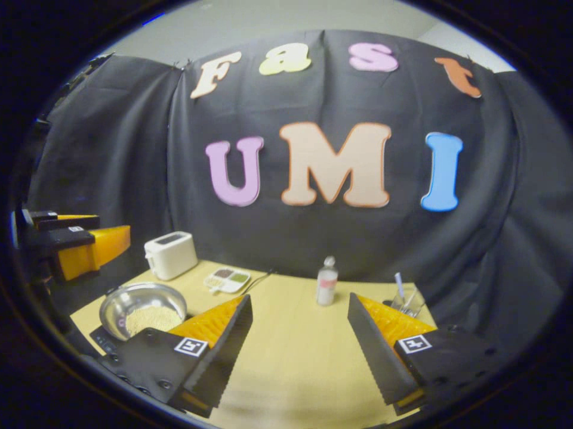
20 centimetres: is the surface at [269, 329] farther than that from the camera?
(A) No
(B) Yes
B
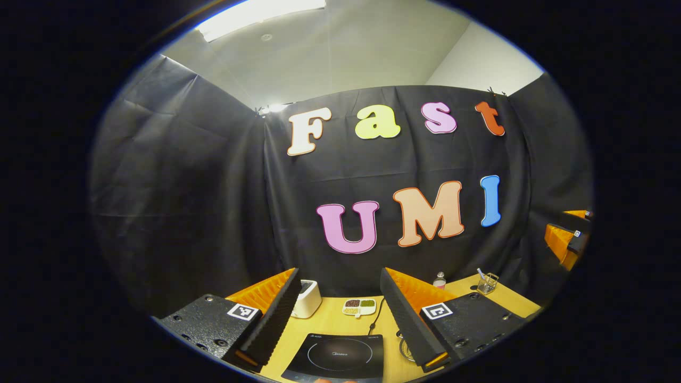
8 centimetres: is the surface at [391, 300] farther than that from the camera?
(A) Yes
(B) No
A
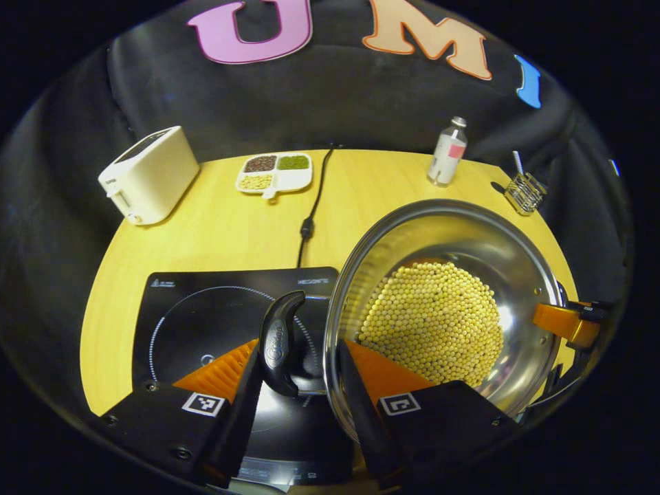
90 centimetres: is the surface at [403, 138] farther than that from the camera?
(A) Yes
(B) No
B
